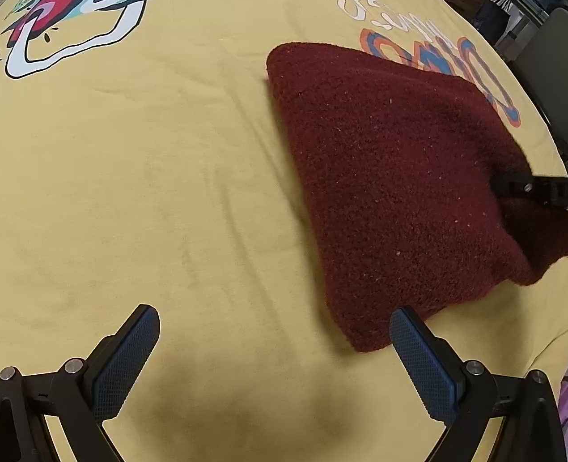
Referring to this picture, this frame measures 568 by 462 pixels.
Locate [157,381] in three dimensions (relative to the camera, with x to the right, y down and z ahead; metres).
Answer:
(-0.087, 0.105, 0.157)

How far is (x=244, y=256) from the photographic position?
0.19m

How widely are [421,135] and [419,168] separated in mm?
30

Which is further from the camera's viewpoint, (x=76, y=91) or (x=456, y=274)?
(x=76, y=91)

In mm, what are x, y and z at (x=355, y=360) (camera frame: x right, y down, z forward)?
(54, 96, 186)

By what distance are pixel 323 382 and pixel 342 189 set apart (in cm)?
13.7

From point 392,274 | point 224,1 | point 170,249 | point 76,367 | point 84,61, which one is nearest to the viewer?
point 76,367

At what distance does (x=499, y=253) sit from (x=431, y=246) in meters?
0.07

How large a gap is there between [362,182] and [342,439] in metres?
0.19

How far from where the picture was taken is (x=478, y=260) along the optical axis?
0.15 metres

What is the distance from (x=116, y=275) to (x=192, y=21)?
29.3 cm

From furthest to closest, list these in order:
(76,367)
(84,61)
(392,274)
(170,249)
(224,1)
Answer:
(224,1)
(84,61)
(170,249)
(392,274)
(76,367)

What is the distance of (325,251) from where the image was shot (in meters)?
0.17

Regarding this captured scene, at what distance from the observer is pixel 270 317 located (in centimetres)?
18.0

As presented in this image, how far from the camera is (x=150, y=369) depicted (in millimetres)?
159

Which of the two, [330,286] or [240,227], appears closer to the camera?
[330,286]

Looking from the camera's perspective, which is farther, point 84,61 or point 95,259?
point 84,61

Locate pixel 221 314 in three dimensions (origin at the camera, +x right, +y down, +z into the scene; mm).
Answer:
(-42, 56, 175)

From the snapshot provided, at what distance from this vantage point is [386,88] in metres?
0.17

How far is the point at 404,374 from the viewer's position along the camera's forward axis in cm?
19.0

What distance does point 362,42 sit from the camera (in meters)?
0.28

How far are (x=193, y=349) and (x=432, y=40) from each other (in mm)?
554

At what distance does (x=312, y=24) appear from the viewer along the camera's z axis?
27.6cm
